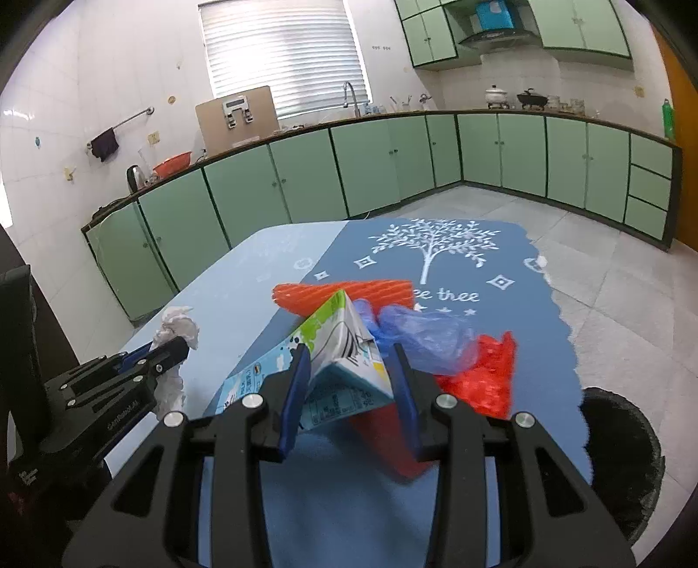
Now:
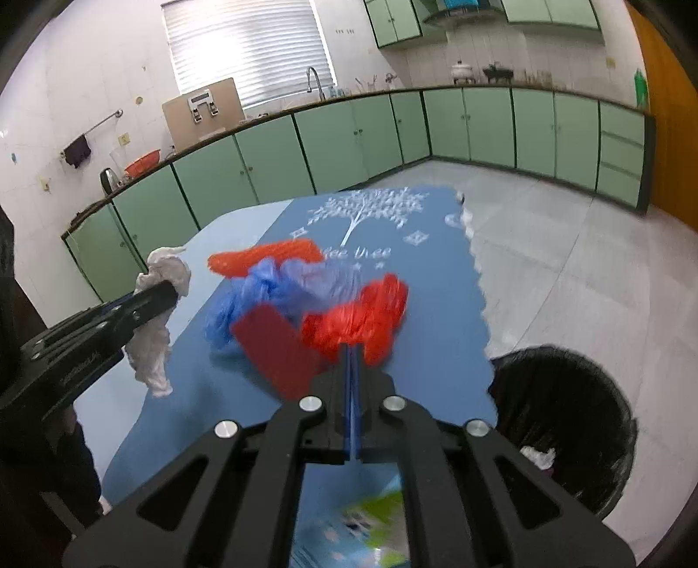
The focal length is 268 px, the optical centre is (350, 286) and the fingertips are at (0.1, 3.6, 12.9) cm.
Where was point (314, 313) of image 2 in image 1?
[440, 378]
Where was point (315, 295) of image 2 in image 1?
[434, 356]
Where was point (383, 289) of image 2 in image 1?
[505, 352]
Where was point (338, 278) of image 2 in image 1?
[458, 337]
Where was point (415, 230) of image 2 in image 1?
[497, 274]
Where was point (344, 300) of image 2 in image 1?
[468, 363]
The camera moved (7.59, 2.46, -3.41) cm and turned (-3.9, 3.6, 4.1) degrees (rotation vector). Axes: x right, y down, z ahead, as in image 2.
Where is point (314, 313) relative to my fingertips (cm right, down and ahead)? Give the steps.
In image 1: (440, 378)
Lens distortion: small
Without the rotation = (440, 378) rotated by (3.9, -3.6, -4.1) degrees = (425, 351)
Shift in x = 425 - 314 = 111 px
Pixels from centre = 425 - 350 = 75 px
Depth = (focal length * move right - pixels from centre * move ahead) / shift = (268 * 7.59 - 75 * (-3.41)) / 111 = (2034.12 - (-255.75)) / 111 = 2289.87 / 111 = 20.6 cm
Right of the camera = (x - centre x) * depth / focal length = (314 - 350) * 20.6 / 268 = -2.8 cm
Down from the camera = (y - centre y) * depth / focal length = (313 - 286) * 20.6 / 268 = 2.1 cm
From the fingertips = (right, down, depth) - fingertips = (-2.8, 2.1, 20.6) - (0.1, 3.6, 12.9) = (-2.9, -1.5, 7.7) cm
Is that point where the fingertips would close? no
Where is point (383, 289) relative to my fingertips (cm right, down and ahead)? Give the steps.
In image 1: (505, 352)
Lens distortion: too large to triangulate
Depth by eye: about 20.9 cm
Right of the camera = (x - centre x) * depth / focal length = (383 - 350) * 20.9 / 268 = 2.6 cm
Down from the camera = (y - centre y) * depth / focal length = (289 - 286) * 20.9 / 268 = 0.2 cm
From the fingertips = (right, down, depth) - fingertips = (2.6, 0.2, 20.9) - (0.1, 3.6, 12.9) = (2.5, -3.4, 8.0) cm
Is that point where the fingertips would close? no
